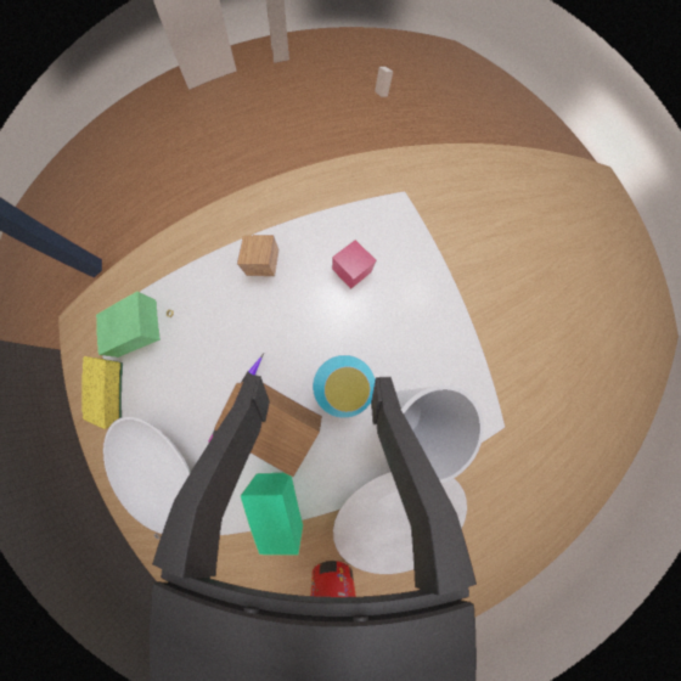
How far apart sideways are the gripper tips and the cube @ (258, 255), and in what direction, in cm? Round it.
7 left

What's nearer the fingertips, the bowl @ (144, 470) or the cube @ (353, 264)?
cube

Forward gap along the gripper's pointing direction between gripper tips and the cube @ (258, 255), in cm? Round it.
16

